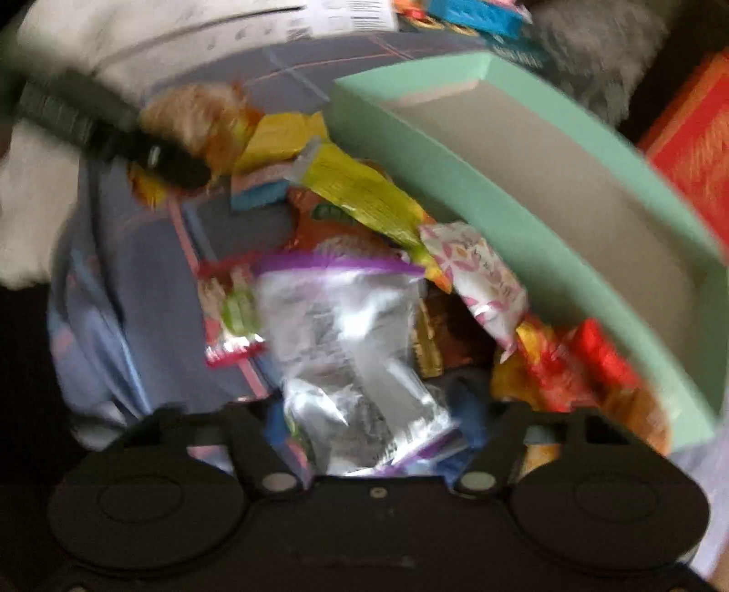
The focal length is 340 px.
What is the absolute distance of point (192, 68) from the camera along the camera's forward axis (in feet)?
0.98

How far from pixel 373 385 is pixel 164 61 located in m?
0.51

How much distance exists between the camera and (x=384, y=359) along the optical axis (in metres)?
0.12

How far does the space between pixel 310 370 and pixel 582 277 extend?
148 millimetres

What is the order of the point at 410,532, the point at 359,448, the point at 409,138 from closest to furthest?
the point at 410,532 < the point at 359,448 < the point at 409,138

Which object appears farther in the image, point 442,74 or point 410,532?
point 442,74

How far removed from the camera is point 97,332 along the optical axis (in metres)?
0.15

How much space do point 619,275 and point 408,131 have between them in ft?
0.72

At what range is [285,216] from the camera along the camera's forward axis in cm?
21.3

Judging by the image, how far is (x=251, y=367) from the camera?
163 millimetres

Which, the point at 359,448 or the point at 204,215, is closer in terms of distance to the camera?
the point at 359,448

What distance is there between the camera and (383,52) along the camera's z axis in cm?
38.4

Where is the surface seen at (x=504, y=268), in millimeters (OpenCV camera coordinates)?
(74, -18, 186)

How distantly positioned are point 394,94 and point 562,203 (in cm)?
18.5

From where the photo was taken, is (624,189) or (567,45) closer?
(624,189)

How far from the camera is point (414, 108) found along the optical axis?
0.30 m

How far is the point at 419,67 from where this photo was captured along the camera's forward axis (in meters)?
0.26

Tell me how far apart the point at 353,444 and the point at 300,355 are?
3.6 centimetres

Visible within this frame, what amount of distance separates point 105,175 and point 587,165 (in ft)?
1.61

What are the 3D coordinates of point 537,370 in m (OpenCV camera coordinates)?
(0.079, 0.035, 0.151)

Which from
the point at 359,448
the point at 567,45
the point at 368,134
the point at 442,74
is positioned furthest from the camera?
the point at 567,45

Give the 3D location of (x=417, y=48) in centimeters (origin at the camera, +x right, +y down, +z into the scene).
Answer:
(6.2, -39.1, 41.5)

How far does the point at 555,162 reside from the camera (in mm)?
309
